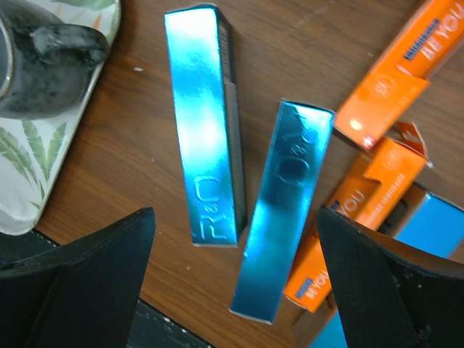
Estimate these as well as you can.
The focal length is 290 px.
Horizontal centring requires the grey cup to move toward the right.
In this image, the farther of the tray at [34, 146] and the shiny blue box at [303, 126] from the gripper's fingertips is the tray.
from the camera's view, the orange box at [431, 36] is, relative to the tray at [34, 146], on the right.
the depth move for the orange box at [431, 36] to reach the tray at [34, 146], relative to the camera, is farther
